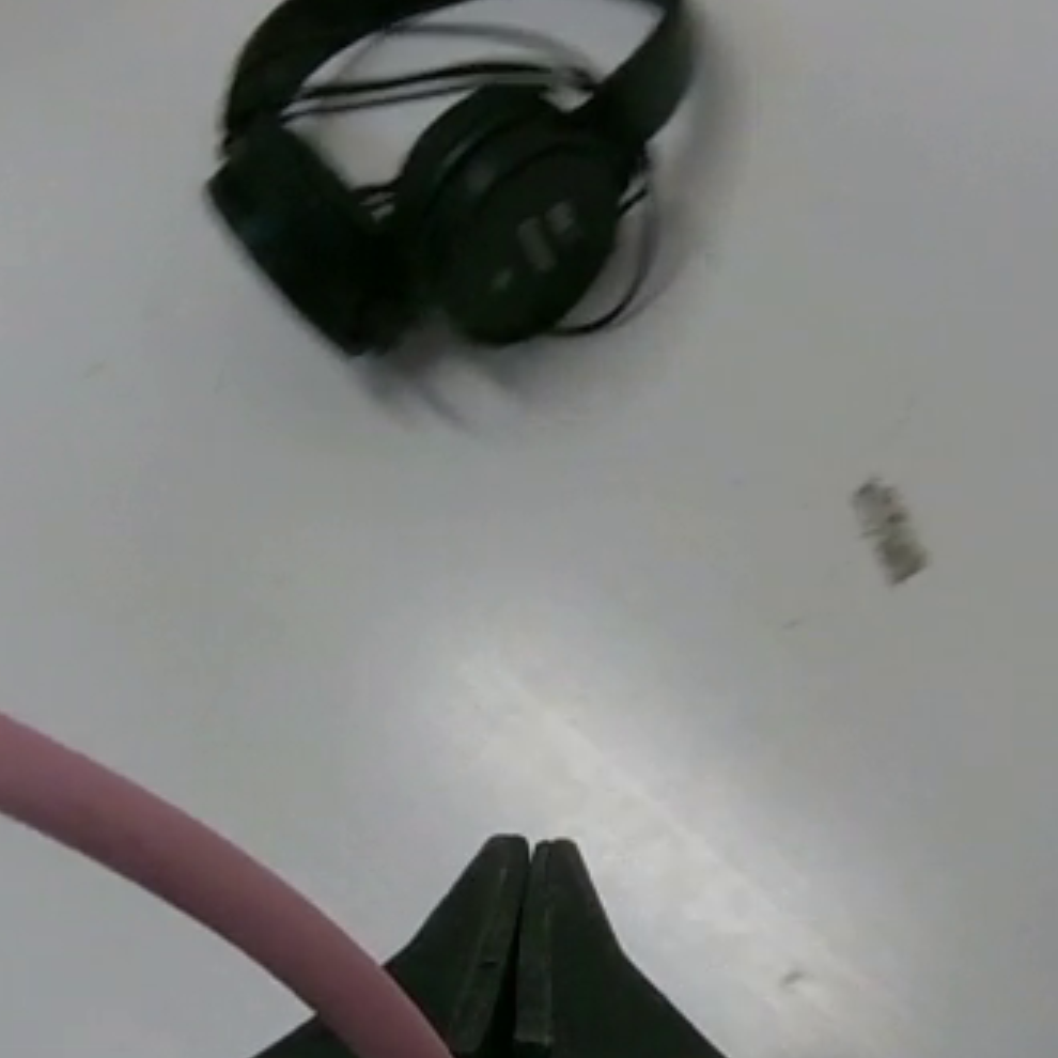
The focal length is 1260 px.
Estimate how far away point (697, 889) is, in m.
0.323
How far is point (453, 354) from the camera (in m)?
0.396
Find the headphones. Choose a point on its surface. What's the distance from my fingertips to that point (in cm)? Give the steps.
Where the fingertips would meet: at (529, 867), depth: about 14.9 cm
Headphones: at (498, 232), depth: about 34.3 cm
Forward = object depth - fingertip depth = 34.3 - 14.9 = 19.4 cm
Right of the fingertips: about -1.6 cm
Down from the fingertips: about -14.8 cm
Straight-line distance = sqrt(forward^2 + right^2 + down^2) = sqrt(19.4^2 + (-1.6)^2 + (-14.8)^2) = 24.5 cm
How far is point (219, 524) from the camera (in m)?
0.400
